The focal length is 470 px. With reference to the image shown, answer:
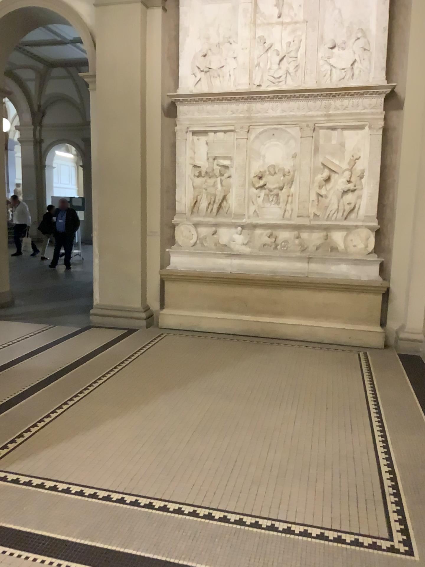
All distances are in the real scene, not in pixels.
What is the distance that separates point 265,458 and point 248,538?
0.73m

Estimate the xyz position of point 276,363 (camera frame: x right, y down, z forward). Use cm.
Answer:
(64, 82, 476)

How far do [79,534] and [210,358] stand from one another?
2.70 meters

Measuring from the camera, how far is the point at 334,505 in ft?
8.21

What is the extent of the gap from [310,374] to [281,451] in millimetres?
1507

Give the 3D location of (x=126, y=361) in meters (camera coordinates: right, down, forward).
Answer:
(-0.86, 0.78, 4.67)

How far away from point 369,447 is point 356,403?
0.72m

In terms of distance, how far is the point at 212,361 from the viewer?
478 centimetres

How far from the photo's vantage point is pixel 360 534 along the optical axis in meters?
2.28

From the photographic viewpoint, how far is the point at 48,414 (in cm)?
347

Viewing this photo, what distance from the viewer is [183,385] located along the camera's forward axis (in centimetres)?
413

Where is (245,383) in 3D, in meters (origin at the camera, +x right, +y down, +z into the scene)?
(0.29, 0.90, 4.22)

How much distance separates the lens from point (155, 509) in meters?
2.44

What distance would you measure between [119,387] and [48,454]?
1.12m

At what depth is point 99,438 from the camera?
314 cm

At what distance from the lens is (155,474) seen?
9.04 ft

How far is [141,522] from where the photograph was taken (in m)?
2.33
